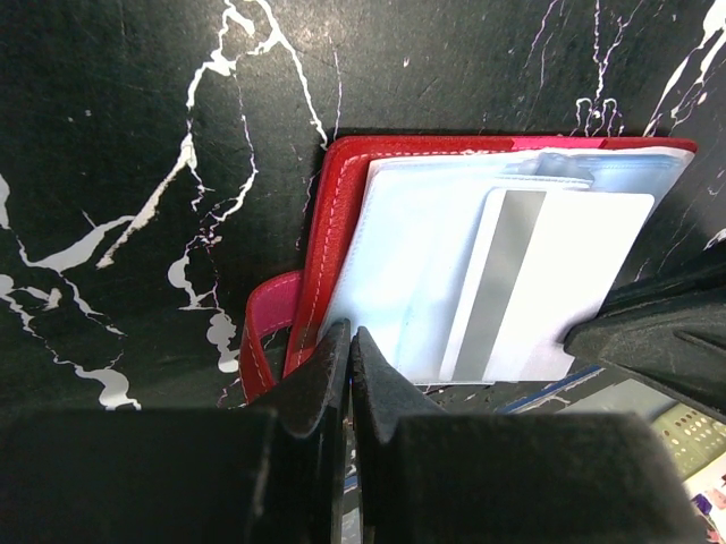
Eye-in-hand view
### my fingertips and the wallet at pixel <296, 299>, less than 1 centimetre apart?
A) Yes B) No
B

